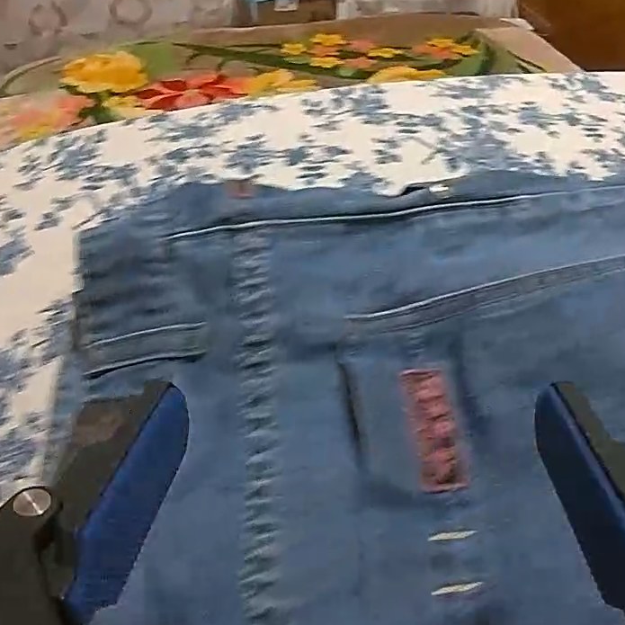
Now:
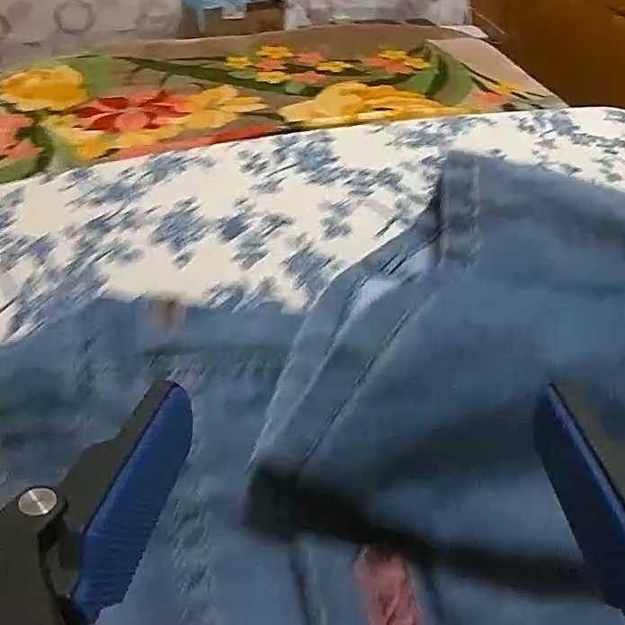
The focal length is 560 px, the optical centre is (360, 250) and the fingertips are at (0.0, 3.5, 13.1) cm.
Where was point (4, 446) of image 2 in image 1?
[93, 310]
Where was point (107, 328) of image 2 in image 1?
[189, 205]
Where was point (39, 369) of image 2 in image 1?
[129, 237]
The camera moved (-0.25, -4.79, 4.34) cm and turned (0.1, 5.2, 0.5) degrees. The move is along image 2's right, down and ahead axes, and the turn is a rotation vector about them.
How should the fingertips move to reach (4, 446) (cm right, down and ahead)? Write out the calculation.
Match in image 1: (93, 310)
Lens distortion: too large to triangulate
Depth by eye ≈ 16.1 cm
Right of the camera ≈ -12.7 cm
Down from the camera ≈ 7.0 cm
Offset = (right, down, depth) - fingertips = (-12.7, 7.0, 16.1) - (0.0, 3.5, 13.1) = (-12.7, 3.5, 3.0) cm
Between the fingers? no
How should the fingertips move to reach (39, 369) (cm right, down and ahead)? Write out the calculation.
Match in image 1: (129, 237)
Lens distortion: too large to triangulate
Depth by eye ≈ 18.0 cm
Right of the camera ≈ -11.9 cm
Down from the camera ≈ 4.4 cm
Offset = (right, down, depth) - fingertips = (-11.9, 4.4, 18.0) - (0.0, 3.5, 13.1) = (-11.9, 0.9, 4.9) cm
Between the fingers? no
